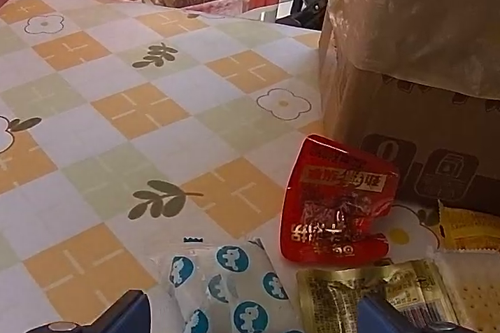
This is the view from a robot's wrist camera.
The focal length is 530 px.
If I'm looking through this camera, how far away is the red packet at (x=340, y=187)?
That's 32.2 cm.
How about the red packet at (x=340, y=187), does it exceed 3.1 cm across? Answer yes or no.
yes
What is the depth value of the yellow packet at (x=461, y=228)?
It's 32.8 cm away.
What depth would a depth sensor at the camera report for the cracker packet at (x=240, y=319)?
That's 23.8 cm.
